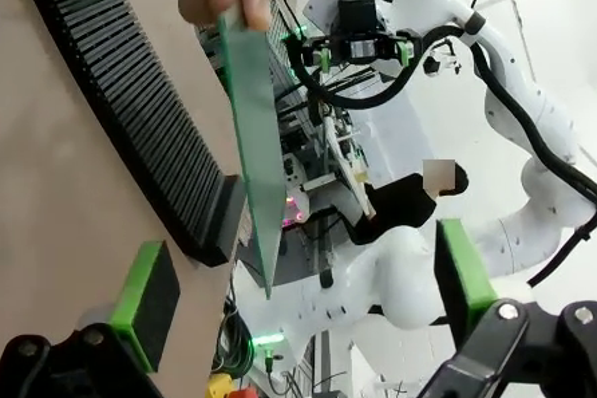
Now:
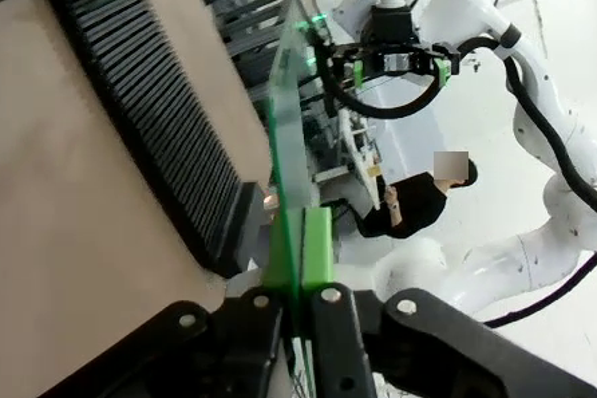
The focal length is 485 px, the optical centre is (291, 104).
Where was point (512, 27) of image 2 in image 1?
[476, 15]
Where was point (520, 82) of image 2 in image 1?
[487, 67]
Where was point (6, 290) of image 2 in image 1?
out of view
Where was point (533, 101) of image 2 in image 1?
[501, 83]
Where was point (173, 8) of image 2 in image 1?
[152, 14]
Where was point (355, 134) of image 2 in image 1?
[340, 141]
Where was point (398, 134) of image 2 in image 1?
[383, 140]
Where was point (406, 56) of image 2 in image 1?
[371, 43]
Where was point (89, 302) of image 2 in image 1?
[77, 278]
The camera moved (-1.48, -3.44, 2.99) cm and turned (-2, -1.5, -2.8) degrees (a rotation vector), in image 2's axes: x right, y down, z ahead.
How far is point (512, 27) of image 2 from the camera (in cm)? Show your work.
Same point in image 1: (476, 15)
Lens distortion: too large to triangulate
Depth by eye ≈ 69.4 cm
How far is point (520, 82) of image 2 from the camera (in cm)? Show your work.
Same point in image 1: (487, 67)
Lens distortion: too large to triangulate
Depth by eye ≈ 71.4 cm
